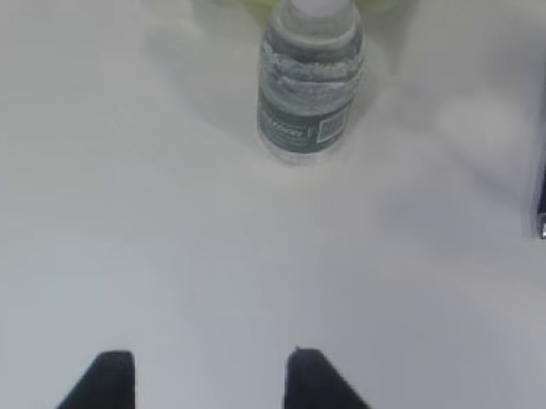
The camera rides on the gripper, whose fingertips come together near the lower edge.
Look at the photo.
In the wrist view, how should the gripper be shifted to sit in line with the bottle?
2.2 inches right / 0.7 inches up
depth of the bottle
roughly 14.5 inches
